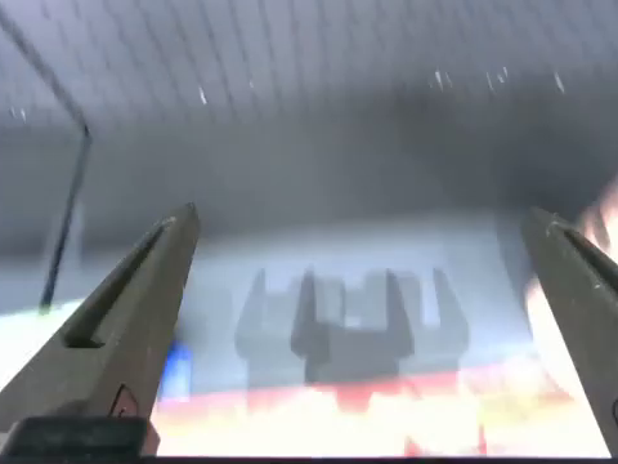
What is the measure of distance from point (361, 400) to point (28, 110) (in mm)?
410

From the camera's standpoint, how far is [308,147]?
42.7cm

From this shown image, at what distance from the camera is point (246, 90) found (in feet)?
1.37

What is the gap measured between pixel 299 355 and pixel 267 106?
24.8 centimetres

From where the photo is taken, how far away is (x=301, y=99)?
428 mm

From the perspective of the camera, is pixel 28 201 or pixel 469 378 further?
pixel 28 201

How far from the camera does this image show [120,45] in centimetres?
37.9

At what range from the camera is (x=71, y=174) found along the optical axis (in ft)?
1.43

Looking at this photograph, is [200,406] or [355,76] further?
[355,76]

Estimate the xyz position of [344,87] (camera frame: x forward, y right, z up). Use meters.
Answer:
(0.420, 0.036, 0.143)

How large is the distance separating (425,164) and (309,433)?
0.26 metres

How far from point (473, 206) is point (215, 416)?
279 mm

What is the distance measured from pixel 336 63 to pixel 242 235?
183mm

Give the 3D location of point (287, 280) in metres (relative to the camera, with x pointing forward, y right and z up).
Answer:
(0.361, -0.017, -0.041)

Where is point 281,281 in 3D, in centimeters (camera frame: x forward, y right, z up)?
(36.1, -2.3, -4.2)

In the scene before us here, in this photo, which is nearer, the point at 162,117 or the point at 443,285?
the point at 443,285

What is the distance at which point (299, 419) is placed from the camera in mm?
307

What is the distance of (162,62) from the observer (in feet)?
1.28

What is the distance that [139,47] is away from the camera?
0.38 metres

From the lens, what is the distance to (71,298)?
37.0 cm

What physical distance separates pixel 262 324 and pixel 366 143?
20.4 cm
